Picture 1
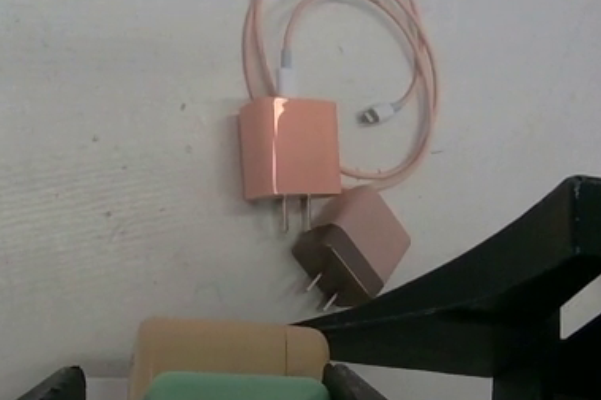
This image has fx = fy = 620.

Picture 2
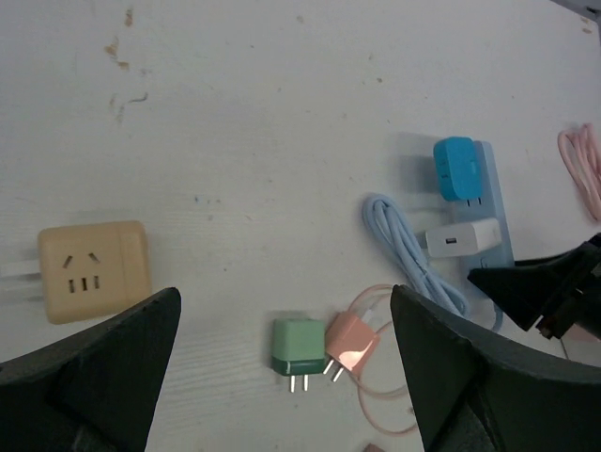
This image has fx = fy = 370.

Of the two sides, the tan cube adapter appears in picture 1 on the left.
